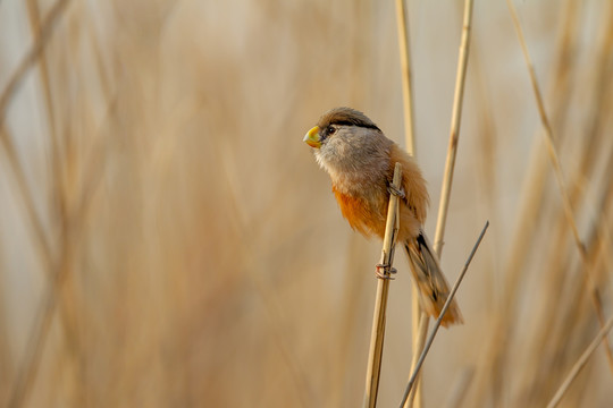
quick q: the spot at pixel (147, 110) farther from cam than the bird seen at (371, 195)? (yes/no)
Yes
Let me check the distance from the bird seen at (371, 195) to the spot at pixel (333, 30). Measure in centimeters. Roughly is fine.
23cm
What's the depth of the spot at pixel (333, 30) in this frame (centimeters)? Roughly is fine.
70cm
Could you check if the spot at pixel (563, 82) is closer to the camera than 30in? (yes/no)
Yes
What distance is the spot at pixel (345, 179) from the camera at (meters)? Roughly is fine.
0.52m
